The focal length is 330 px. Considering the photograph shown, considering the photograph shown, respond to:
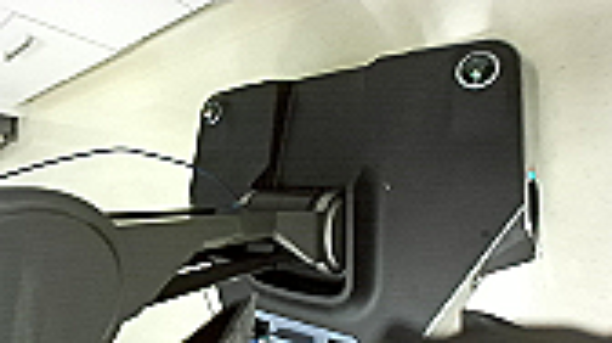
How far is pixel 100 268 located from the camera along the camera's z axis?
0.715 ft

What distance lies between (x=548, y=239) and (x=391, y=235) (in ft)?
1.20

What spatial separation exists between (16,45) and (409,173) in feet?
5.05

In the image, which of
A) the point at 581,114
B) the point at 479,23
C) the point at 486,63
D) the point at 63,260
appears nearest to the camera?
the point at 63,260

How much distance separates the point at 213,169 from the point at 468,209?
1.670 feet

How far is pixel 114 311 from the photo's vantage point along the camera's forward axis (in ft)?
0.74

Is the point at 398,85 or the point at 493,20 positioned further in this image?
the point at 493,20

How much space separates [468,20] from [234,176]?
0.62 meters

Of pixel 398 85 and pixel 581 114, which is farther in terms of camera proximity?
pixel 581 114

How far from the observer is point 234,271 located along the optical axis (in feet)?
1.21

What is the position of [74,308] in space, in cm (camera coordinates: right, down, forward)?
(-14.4, 8.5, 20.4)

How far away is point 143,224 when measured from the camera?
25.5 cm

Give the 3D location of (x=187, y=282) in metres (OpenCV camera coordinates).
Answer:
(-0.111, 0.106, 0.310)

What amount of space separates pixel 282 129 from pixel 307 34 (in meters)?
0.41

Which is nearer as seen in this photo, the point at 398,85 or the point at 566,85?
the point at 398,85

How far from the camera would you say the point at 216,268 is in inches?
13.92

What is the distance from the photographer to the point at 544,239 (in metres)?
0.63

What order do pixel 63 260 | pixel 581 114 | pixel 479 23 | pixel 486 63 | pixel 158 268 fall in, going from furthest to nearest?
pixel 479 23 → pixel 581 114 → pixel 486 63 → pixel 158 268 → pixel 63 260

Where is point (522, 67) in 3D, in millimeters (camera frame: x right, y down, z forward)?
(296, -141, 448)

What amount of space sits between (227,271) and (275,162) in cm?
32.6

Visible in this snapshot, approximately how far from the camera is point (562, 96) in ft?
2.08

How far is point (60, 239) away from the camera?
0.651ft

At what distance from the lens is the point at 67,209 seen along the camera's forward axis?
0.669ft
